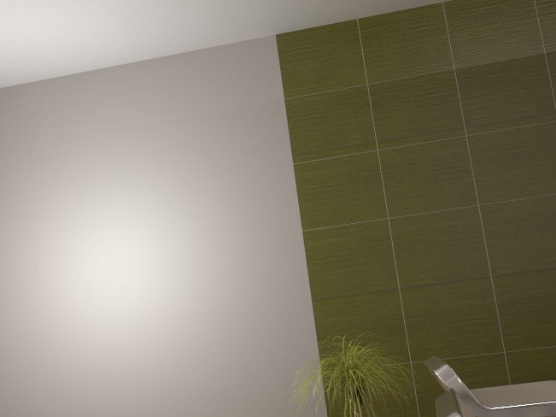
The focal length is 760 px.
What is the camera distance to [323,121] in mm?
4637

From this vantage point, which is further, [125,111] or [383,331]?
[125,111]

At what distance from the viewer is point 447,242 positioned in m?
4.43

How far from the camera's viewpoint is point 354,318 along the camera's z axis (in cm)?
447

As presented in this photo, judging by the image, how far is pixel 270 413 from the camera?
4.50 metres

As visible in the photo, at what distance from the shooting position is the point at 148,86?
16.0ft

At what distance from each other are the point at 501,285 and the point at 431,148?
0.89 metres

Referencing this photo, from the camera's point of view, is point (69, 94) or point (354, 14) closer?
point (354, 14)

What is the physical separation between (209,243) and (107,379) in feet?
3.47

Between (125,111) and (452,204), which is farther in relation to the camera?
(125,111)

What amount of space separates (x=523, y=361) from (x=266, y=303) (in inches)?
58.7

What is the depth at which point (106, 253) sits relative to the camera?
4796 millimetres

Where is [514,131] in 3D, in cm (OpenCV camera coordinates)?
(138, -45, 443)

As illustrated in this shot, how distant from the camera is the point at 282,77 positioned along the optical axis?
4.71 metres

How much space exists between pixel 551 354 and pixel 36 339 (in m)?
3.10

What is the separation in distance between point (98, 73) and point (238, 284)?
167 centimetres

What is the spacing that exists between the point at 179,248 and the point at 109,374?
891 millimetres

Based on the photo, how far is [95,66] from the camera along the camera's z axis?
488cm

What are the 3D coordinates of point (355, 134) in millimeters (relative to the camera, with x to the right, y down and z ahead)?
(471, -449, 4591)

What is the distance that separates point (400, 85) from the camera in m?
4.58

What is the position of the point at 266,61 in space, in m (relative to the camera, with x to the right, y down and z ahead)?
(-0.07, -0.93, 4.75)
